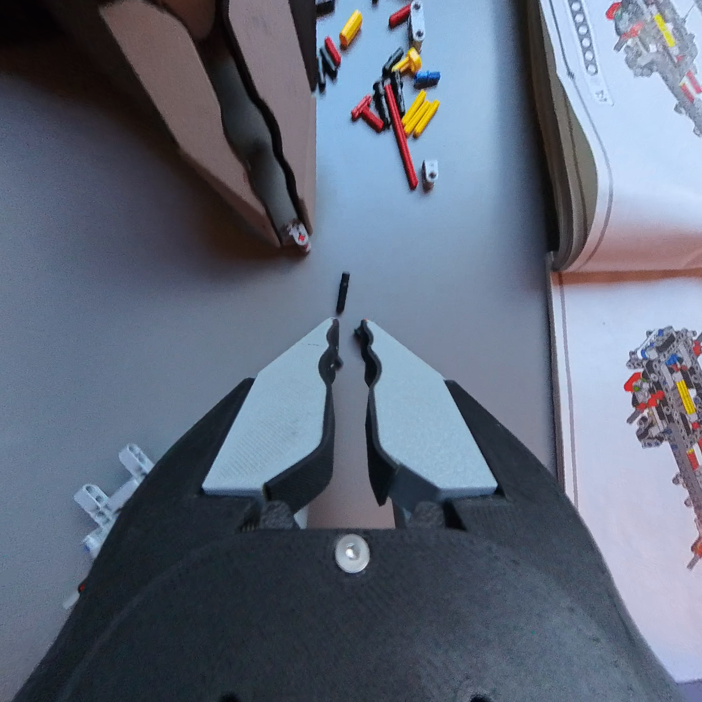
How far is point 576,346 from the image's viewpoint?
18.3 cm

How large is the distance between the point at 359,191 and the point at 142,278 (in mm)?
146

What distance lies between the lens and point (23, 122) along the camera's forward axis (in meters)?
0.182

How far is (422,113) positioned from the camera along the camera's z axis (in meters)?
0.181

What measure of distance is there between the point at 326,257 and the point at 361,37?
0.139 m

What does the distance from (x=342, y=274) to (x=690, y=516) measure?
263 mm

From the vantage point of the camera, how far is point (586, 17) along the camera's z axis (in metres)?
0.167

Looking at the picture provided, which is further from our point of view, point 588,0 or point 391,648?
point 588,0

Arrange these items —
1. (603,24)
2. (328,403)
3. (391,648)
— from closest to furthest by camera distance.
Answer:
1. (391,648)
2. (328,403)
3. (603,24)

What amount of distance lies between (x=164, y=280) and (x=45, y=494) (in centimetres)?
15.3

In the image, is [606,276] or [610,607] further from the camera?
[606,276]

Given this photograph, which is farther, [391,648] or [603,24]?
[603,24]

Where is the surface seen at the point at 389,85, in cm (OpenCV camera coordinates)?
(2.3, -16.2, 18.0)

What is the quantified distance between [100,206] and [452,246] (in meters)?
0.221

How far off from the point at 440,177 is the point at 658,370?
181 mm

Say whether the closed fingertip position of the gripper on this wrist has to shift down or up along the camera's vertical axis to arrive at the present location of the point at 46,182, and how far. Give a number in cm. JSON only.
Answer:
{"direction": "up", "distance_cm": 9.0}

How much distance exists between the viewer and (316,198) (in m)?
0.185

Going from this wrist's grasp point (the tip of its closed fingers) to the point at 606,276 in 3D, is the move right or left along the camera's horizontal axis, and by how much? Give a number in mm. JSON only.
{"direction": "right", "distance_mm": 159}

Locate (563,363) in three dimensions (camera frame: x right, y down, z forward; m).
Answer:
(0.132, 0.008, 0.182)

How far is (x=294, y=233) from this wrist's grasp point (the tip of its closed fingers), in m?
0.066

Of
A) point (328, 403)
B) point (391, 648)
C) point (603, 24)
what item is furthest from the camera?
point (603, 24)

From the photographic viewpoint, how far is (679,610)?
18.4cm

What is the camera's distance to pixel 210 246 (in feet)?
0.605

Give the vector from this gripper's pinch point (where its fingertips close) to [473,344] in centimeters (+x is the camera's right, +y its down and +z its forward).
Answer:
(7.8, 1.0, 3.4)

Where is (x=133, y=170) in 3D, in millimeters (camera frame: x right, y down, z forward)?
(-135, -112, 183)

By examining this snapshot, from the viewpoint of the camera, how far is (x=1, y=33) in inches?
6.77

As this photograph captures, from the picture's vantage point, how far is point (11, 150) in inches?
7.16
